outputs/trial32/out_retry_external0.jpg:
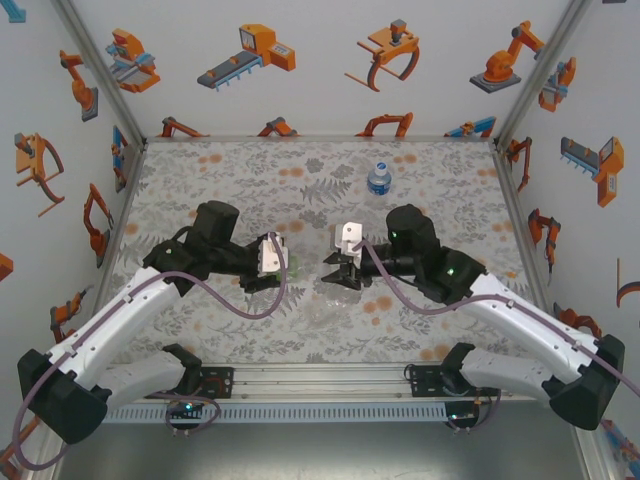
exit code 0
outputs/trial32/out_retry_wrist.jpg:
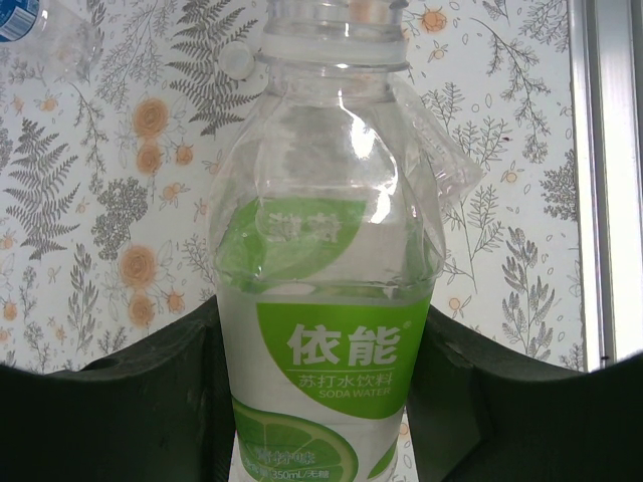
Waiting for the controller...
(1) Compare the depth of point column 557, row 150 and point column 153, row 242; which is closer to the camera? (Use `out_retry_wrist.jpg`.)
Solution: Point column 557, row 150
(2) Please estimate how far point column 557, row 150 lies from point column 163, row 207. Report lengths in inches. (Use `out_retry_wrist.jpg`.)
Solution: 13.5 inches
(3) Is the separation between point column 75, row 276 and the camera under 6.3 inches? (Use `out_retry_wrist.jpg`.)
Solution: No
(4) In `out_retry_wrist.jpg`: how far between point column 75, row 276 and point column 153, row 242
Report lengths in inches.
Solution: 3.8 inches
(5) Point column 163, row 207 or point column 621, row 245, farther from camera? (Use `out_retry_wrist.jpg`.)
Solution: Point column 163, row 207
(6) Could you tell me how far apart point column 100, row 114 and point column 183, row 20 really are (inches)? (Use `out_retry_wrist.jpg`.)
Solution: 5.0 inches
